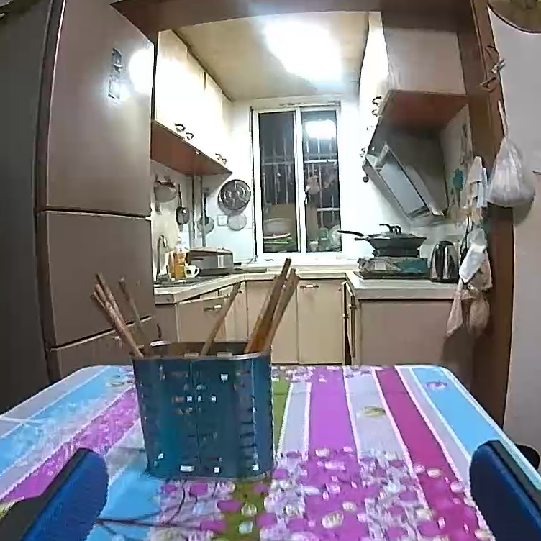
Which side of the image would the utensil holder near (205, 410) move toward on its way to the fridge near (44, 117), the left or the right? left
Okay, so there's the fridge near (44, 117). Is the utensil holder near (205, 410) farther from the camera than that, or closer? closer
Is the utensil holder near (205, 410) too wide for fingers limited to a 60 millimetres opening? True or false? True.
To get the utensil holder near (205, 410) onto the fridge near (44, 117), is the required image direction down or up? up
